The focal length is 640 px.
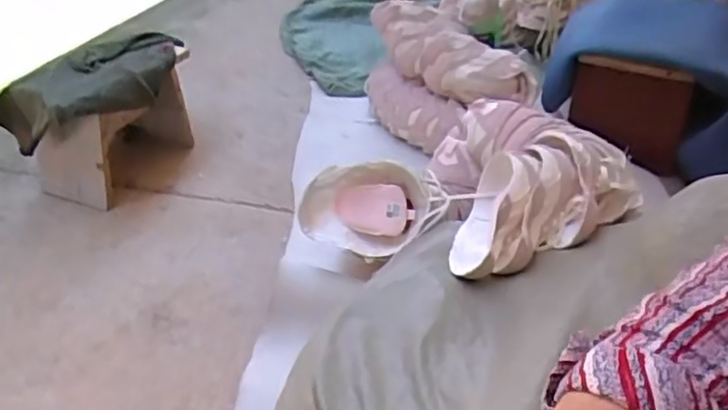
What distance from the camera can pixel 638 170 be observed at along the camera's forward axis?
151.8cm

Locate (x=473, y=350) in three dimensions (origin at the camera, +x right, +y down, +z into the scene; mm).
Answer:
(126, 167, 728)

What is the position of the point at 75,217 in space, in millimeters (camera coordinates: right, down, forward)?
(-590, 26, 1302)

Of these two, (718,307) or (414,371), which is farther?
(414,371)

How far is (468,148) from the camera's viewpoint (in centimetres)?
117.1

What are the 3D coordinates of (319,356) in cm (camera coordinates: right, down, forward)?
(-5.1, 17.1, 72.0)

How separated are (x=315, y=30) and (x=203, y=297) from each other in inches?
61.21

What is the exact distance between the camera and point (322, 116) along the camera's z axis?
5.803ft

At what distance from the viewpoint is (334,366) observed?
70.0cm

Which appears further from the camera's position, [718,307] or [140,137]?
[140,137]

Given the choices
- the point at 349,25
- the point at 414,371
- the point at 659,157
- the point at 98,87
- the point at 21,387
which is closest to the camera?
the point at 414,371

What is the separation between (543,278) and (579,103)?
838mm

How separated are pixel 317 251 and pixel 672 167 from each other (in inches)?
38.93

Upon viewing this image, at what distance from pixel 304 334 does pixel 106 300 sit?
1.209 feet

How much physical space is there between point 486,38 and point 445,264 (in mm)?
1030

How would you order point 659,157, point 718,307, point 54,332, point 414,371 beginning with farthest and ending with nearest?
point 659,157 > point 54,332 > point 414,371 > point 718,307

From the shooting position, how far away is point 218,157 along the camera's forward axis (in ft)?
4.901

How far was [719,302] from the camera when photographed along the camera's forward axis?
267 millimetres

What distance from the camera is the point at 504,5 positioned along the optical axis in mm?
2376

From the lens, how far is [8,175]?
1.444 m

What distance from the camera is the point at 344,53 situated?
2.248m

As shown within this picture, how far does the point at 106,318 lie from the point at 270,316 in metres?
0.276

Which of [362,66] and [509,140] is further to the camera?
[362,66]
